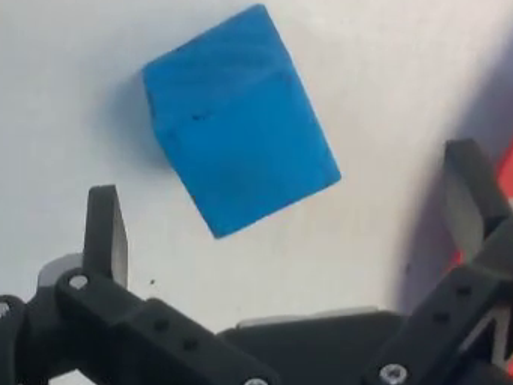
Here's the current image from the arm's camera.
Q1. Width across the small blue block seen at [239, 134], please. In cm, please. Roughly is fine.
A1. 5 centimetres

Q2. What is the real-world size of the small blue block seen at [239, 134] at its longest, in cm? Roughly is fine.
A2. 7 centimetres

Q3. Depth reading at the small blue block seen at [239, 134], in cm? Roughly is fine.
A3. 30 centimetres

